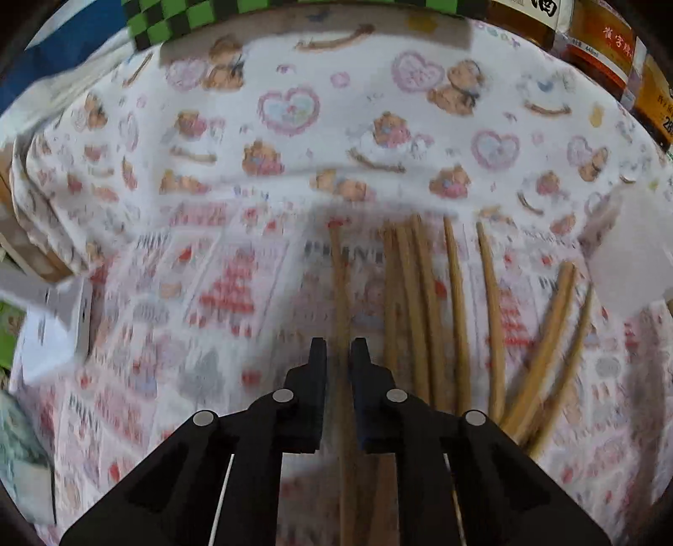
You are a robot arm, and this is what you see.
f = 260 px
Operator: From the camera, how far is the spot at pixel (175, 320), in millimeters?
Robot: approximately 140mm
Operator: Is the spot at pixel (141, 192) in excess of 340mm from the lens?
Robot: no
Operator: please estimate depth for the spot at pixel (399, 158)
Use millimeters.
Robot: approximately 142mm
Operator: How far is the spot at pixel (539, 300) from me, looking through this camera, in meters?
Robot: approximately 0.138m
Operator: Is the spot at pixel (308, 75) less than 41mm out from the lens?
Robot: no
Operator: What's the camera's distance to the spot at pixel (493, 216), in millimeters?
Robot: approximately 168mm
